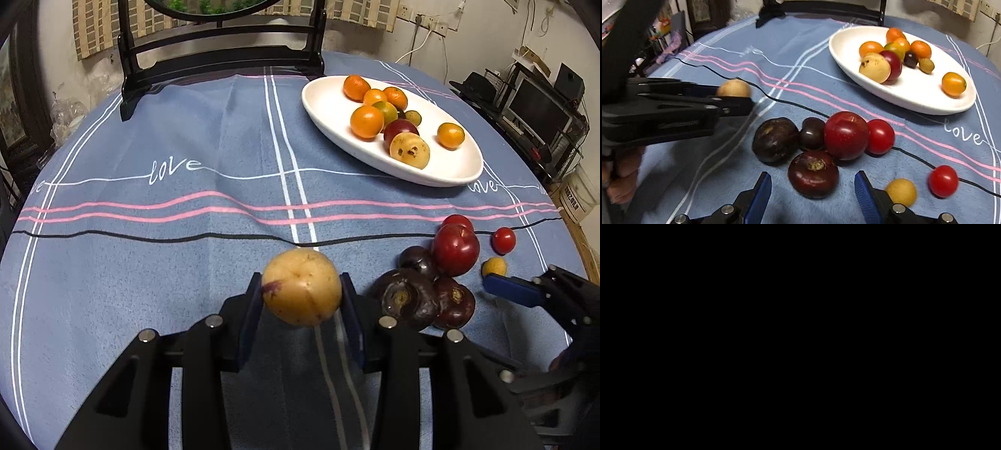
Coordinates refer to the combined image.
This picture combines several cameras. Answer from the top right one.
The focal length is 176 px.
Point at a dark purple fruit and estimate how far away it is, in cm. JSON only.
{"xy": [814, 178], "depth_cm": 12.5}
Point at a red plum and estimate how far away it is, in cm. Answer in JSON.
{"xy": [846, 135], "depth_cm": 12.7}
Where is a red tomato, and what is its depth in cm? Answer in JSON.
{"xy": [880, 136], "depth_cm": 14.3}
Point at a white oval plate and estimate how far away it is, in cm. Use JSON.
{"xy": [916, 93], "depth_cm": 21.0}
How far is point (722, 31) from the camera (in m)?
0.399
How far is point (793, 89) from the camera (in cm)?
22.0
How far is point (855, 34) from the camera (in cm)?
29.6
